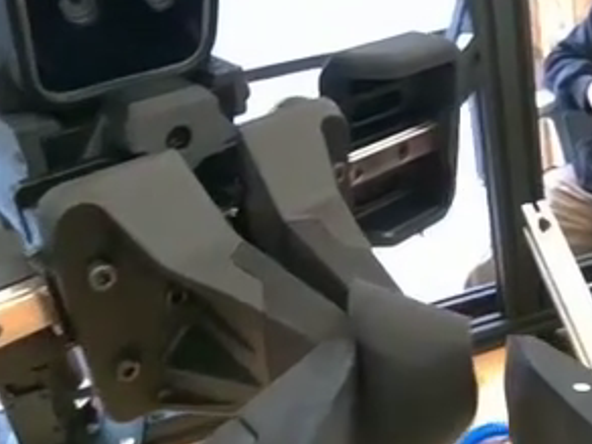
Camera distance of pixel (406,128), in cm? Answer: 20.0
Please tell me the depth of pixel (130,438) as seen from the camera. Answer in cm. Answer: 45.9
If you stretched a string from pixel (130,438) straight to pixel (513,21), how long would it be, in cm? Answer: 38.5
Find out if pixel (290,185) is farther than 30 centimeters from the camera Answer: nope
